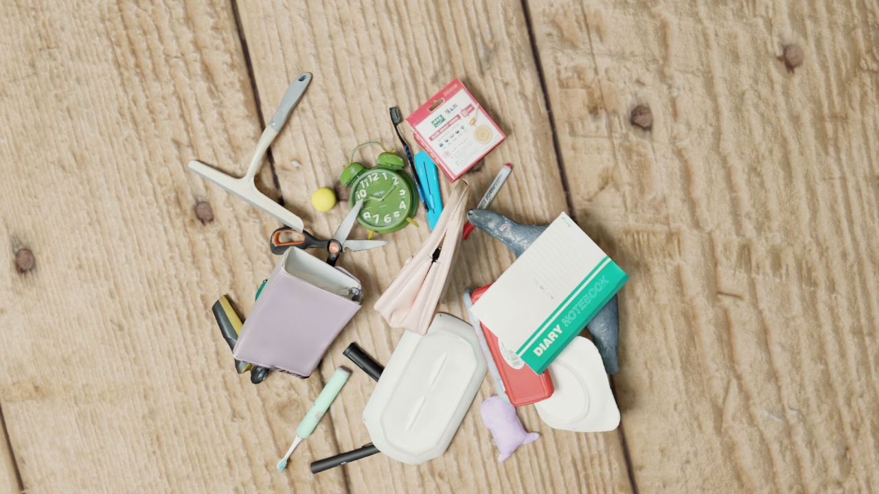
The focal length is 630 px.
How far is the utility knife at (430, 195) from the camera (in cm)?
106.8
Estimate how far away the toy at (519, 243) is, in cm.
101.9
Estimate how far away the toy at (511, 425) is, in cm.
107.9
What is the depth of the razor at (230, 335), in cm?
110.2
